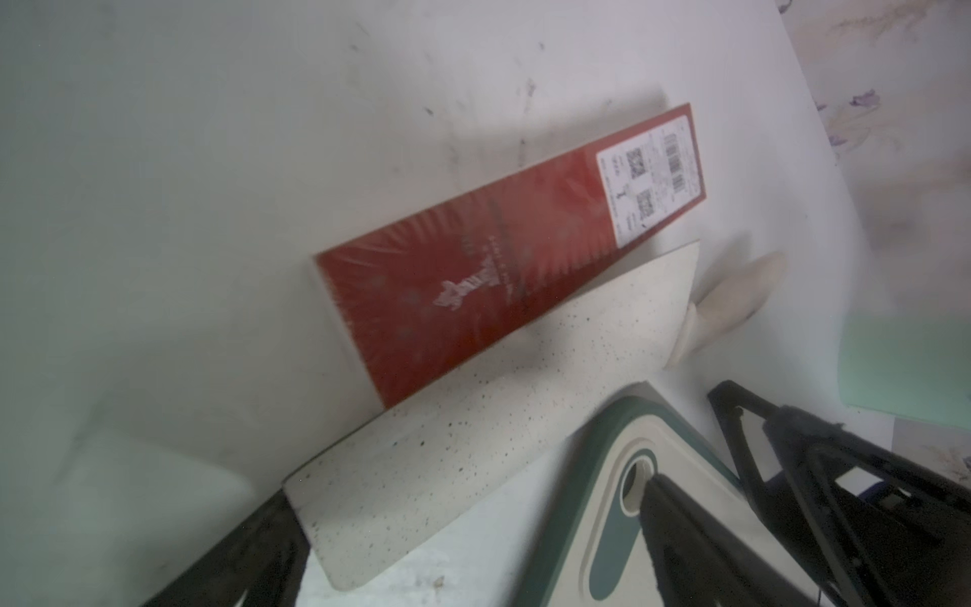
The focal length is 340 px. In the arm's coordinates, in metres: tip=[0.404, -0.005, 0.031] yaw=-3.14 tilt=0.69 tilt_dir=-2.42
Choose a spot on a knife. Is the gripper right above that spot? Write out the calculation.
Knife: pixel (472, 436)
Spot straight below the gripper: (450, 460)
Offset right in the image: about 0.009 m
Offset up in the image: about 0.006 m
Image right, in the arm's axes = (cos(yaw), sin(yaw)) = (cos(-3.14), sin(-3.14)) = (-1.000, -0.002)
Image up, in the arm's axes = (-sin(yaw), cos(yaw)) = (0.002, -1.000)
Move = offset right * image right + offset up * image up = 0.009 * (-1.000, -0.002) + 0.006 * (0.002, -1.000) = (-0.009, -0.006) m
Goal = tip + move = (0.404, -0.005) + (-0.009, -0.006) = (0.395, -0.011) m
Distance to move = sqrt((-0.009)^2 + (-0.006)^2) = 0.011 m
Lined up (within 0.02 m)? 0.011 < 0.02, so yes
